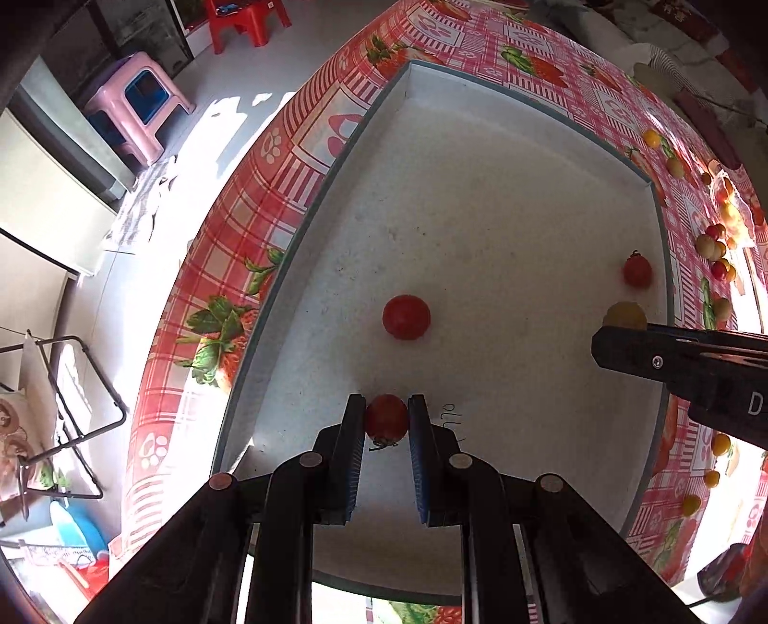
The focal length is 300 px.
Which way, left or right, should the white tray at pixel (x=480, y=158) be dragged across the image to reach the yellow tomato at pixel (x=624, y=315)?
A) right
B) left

A

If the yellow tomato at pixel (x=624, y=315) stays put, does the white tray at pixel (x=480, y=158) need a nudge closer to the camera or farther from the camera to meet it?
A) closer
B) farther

A

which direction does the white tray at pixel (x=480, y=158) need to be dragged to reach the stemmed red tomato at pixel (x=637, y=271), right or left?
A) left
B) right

B

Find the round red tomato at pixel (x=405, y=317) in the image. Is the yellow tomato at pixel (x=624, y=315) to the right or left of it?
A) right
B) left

A

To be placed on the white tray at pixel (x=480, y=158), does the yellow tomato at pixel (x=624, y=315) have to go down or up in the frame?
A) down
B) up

B

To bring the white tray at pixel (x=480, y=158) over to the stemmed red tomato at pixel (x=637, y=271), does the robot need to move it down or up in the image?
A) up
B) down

B

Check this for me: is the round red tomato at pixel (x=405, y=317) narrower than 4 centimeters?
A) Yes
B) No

A

